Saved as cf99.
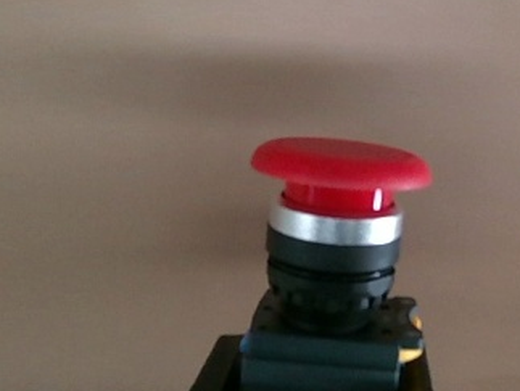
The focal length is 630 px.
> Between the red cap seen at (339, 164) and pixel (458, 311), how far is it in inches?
around 10.9 inches
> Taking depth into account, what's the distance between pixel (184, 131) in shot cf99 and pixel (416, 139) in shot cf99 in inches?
around 5.1 inches
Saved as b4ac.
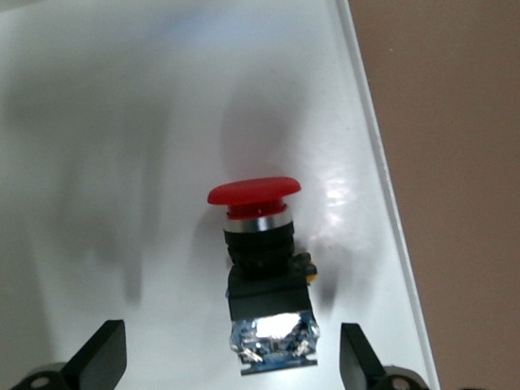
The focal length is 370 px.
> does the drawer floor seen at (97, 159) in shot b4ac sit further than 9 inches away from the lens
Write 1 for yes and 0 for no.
0
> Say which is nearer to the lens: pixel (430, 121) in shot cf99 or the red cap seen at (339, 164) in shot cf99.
the red cap seen at (339, 164) in shot cf99
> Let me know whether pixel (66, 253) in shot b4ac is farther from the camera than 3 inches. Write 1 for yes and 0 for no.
1
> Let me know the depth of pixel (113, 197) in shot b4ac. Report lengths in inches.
around 6.9 inches
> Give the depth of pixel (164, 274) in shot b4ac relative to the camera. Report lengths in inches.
around 6.9 inches
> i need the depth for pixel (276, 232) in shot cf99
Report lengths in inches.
around 5.3 inches
